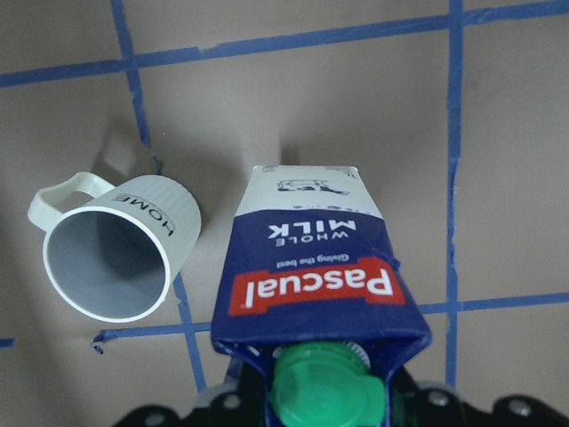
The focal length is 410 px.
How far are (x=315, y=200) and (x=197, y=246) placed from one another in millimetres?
190

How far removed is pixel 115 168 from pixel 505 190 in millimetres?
320

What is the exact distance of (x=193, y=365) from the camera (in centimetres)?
40.2

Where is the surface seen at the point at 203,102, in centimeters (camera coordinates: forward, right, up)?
(32.3, -6.5, 8.6)

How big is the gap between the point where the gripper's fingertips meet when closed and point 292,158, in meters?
0.202

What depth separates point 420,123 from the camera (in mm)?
321

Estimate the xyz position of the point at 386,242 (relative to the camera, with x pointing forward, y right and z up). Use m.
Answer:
(0.165, 0.040, -0.011)

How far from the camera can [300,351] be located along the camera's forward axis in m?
0.124

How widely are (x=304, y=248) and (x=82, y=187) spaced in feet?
0.798

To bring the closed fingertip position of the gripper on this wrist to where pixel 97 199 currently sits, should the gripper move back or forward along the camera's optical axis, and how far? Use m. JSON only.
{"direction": "forward", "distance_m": 0.113}

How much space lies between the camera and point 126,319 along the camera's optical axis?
0.279 m

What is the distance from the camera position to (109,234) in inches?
13.21

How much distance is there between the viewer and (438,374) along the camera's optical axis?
0.394 m

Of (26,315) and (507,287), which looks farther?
(26,315)

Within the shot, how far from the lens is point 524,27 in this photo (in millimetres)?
297

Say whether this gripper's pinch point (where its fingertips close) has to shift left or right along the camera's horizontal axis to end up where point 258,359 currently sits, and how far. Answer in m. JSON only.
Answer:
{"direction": "left", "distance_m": 0.020}

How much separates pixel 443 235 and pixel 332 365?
0.850 ft

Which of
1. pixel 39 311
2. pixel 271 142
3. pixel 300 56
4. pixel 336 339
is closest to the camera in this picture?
pixel 336 339

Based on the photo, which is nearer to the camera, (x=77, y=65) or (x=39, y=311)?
(x=77, y=65)

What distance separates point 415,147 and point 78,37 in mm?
271

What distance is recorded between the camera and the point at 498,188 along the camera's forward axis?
335 millimetres

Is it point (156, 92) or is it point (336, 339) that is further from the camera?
point (156, 92)

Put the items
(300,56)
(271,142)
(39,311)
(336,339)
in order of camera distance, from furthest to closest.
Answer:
(39,311) > (271,142) > (300,56) > (336,339)

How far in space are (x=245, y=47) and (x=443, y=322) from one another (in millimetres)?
290

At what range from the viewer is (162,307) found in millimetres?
384

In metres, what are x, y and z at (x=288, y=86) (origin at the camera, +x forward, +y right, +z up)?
(0.316, 0.002, 0.097)

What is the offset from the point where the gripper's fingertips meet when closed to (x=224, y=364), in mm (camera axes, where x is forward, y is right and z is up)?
(240, -72, -88)
